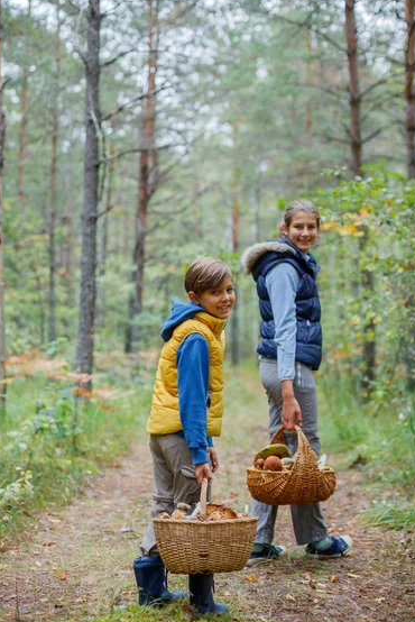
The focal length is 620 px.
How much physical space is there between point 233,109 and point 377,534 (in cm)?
1866

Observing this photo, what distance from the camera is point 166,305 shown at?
784 inches

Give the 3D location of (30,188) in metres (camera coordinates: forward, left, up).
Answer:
(19.68, 5.60, 3.89)

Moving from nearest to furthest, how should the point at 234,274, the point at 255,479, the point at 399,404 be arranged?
1. the point at 255,479
2. the point at 399,404
3. the point at 234,274

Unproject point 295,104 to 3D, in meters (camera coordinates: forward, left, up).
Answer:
(19.70, -2.78, 6.50)

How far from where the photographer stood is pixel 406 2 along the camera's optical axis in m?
8.27

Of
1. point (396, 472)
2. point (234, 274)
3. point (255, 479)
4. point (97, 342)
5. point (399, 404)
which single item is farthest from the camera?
point (97, 342)

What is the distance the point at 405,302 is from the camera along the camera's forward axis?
20.6 feet

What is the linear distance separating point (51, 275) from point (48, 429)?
9.68m

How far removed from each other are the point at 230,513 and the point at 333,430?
217 inches

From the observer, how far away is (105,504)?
5491 mm

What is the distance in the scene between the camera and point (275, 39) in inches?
452

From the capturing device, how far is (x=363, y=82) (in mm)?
18545

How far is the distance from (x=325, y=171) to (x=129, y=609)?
495 centimetres

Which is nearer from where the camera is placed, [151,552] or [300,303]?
[151,552]

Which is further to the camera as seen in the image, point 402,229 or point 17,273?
point 17,273

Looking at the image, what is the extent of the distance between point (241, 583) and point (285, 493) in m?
0.60

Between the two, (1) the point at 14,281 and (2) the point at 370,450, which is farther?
(1) the point at 14,281

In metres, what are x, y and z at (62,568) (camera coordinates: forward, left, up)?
(3.90, 0.92, -1.64)

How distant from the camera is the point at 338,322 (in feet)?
31.4

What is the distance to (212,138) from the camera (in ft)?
64.7

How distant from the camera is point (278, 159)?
20660 millimetres

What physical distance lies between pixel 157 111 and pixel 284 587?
11.4 metres
